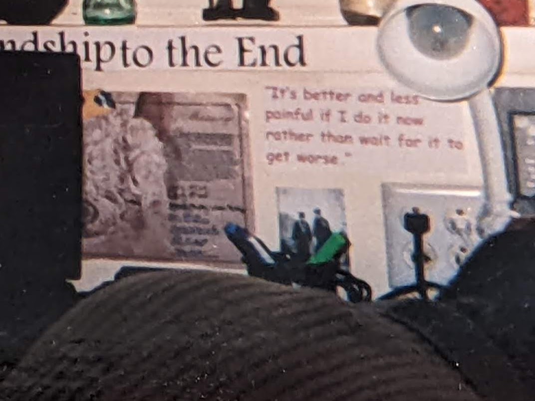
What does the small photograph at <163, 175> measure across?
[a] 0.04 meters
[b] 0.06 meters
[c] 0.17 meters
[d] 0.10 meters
[c]
